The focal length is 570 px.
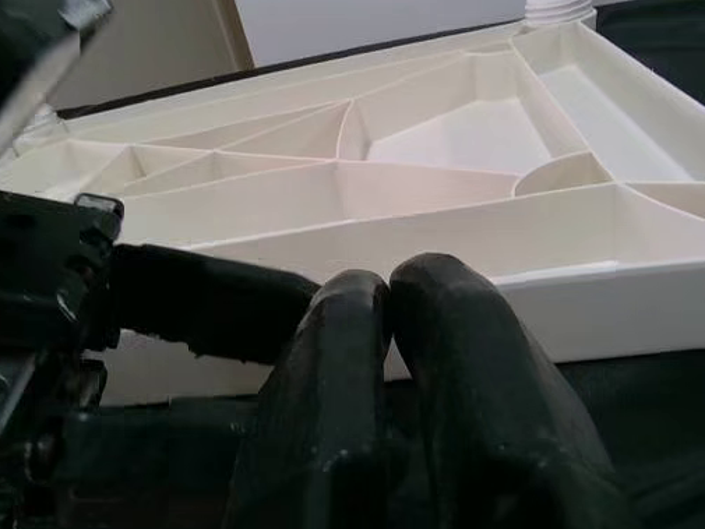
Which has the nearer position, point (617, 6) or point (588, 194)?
point (588, 194)

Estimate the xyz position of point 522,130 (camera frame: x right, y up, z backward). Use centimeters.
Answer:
(9.2, 7.3, -30.2)

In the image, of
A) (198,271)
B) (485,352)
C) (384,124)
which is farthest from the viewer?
(384,124)

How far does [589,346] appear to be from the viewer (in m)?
0.162

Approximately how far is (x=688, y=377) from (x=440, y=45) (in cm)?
28.2

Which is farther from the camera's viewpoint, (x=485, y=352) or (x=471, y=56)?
(x=471, y=56)

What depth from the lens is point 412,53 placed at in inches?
14.44

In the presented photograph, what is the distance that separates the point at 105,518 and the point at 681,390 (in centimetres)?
14.1

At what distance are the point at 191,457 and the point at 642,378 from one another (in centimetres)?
12.3

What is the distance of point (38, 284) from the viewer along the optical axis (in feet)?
0.339

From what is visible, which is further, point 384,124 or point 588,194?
point 384,124

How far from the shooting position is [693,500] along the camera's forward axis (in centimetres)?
13.2

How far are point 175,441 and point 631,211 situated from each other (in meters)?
0.144

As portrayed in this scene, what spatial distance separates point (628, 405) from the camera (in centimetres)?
15.2

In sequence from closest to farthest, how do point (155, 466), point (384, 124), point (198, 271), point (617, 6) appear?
point (155, 466)
point (198, 271)
point (384, 124)
point (617, 6)

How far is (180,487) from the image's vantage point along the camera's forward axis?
94 millimetres

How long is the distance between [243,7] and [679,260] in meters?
0.568

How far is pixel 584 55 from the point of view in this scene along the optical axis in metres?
0.349

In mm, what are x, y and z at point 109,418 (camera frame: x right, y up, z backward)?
(-41, -26, -97)

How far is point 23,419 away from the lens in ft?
0.302

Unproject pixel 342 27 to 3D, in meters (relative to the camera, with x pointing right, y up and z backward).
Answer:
(-0.010, 0.248, -0.574)

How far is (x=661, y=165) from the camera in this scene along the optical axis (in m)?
0.226

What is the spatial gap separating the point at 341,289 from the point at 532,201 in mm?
105
